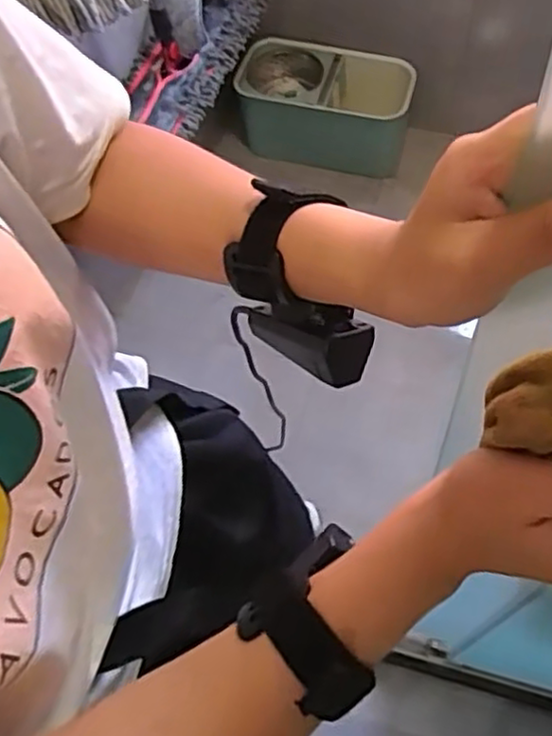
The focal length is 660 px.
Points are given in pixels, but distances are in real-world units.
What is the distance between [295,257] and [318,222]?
0.019 metres

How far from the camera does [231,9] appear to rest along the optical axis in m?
1.435

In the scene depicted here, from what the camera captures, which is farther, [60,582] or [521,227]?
[60,582]

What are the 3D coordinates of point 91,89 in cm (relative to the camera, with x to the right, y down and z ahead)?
(-9.3, -14.5, 33.8)

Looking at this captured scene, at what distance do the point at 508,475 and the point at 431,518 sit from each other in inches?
1.94

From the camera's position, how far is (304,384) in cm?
160.5

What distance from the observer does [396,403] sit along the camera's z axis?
1.512 meters

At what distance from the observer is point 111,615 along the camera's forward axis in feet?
1.421

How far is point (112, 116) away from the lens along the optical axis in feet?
1.155

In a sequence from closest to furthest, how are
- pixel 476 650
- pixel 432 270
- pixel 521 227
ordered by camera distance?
pixel 521 227
pixel 432 270
pixel 476 650

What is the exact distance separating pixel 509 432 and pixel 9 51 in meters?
0.270

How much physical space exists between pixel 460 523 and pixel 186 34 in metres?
1.319

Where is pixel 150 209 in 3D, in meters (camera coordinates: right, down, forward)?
(-0.063, -0.086, 0.350)

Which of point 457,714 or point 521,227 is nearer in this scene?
point 521,227

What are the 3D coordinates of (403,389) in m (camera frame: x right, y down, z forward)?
(0.298, 0.034, 1.520)

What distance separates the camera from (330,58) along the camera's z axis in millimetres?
1717

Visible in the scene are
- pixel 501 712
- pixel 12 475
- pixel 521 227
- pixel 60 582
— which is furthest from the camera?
pixel 501 712

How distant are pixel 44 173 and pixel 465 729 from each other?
1.377 metres

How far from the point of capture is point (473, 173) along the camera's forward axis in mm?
203

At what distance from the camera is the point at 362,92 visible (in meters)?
1.727

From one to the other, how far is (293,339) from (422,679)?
4.177 feet

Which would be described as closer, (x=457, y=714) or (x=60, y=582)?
(x=60, y=582)

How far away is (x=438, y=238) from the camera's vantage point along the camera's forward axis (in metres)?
0.217
